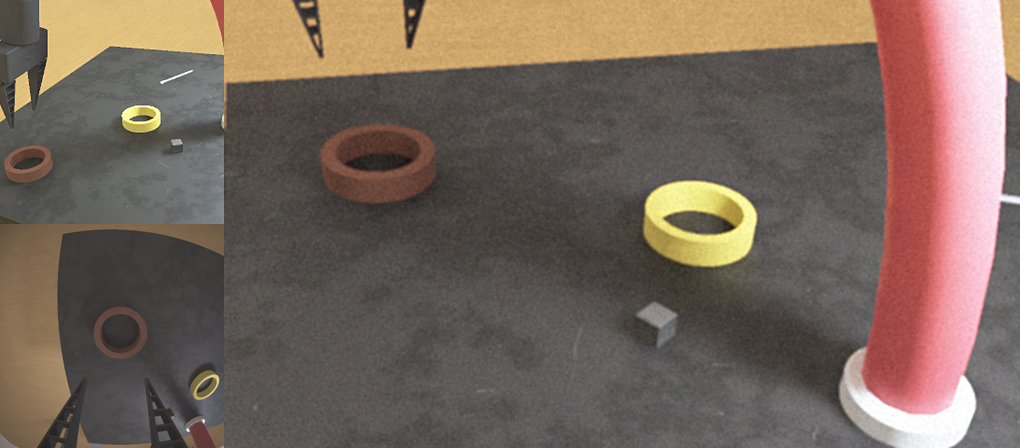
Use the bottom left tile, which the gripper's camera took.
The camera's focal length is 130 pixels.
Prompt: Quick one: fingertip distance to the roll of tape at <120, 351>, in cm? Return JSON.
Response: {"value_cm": 11.5}

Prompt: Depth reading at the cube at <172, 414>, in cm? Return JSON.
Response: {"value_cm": 33.1}

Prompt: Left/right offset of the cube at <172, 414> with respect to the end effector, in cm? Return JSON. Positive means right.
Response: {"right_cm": 15.9}

